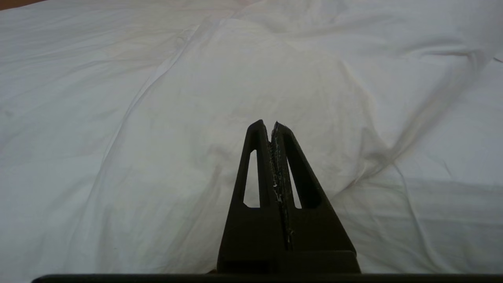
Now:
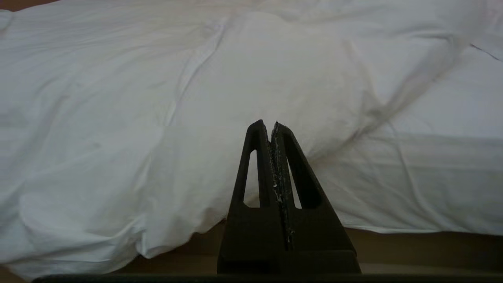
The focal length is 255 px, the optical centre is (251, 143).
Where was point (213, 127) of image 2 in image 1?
[160, 185]
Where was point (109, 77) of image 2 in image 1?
[50, 104]
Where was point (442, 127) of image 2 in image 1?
[463, 170]
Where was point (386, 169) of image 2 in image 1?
[390, 222]
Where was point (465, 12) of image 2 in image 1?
[489, 23]
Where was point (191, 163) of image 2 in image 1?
[130, 234]
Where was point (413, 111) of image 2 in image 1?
[425, 149]
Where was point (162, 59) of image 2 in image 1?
[118, 80]
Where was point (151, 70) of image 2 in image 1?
[103, 94]
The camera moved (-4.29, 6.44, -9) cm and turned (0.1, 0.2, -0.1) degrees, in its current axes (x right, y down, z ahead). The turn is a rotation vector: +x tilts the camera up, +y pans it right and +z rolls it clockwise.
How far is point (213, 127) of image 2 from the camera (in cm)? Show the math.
In image 1: (160, 185)
Lens distortion: small
With the camera's turn undone = (160, 185) rotated by (-0.1, -0.2, 0.1) degrees = (159, 185)
Disparity in y = 185 − 127 = 58 px
Pixels from centre = 185 − 143 = 42 px
Depth = (focal length × move down − pixels from centre × move ahead) / disparity = (255 × 6.44 − 42 × (-9)) / 58 = (1642.2 − (-378)) / 58 = 2020.2 / 58 = 34.8 cm
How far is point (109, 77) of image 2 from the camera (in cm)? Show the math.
In image 1: (50, 104)
Lens distortion: small
With the camera's turn undone = (50, 104) rotated by (-0.1, -0.2, 0.1) degrees = (49, 104)
Disparity in x = 49 − 109 = -60 px
Pixels from centre = 49 − 251 = -202 px
Depth = (focal length × move right − pixels from centre × move ahead) / disparity = (255 × (-4.29) − (-202) × (-9)) / (-60) = (-1093.95 − 1818) / (-60) = -2911.95 / (-60) = 48.5 cm
